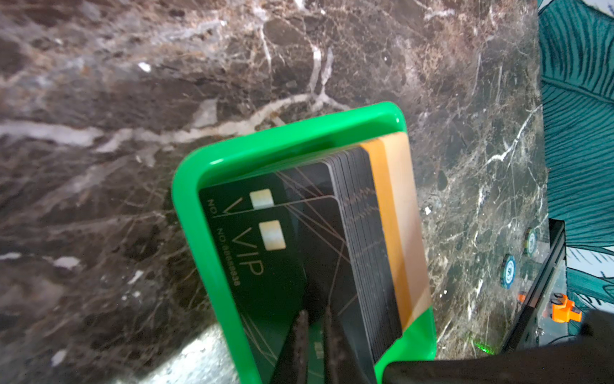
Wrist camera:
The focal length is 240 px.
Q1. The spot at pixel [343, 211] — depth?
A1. 9 centimeters

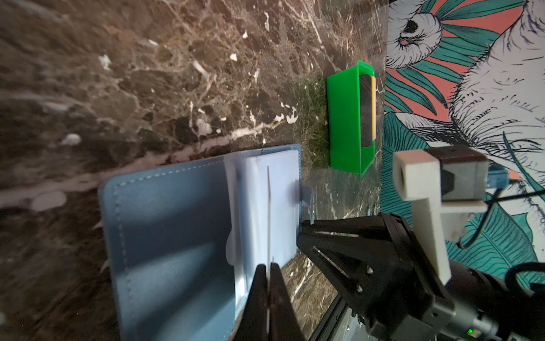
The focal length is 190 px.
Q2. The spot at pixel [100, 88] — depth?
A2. 8 centimeters

